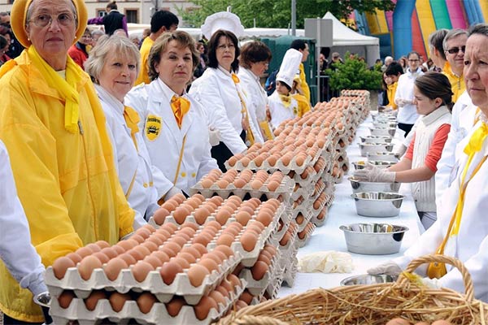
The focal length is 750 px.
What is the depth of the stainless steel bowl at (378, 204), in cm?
463.3
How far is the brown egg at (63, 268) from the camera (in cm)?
191.3
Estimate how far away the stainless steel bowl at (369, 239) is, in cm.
373.8
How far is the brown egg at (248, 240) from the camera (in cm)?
220.3
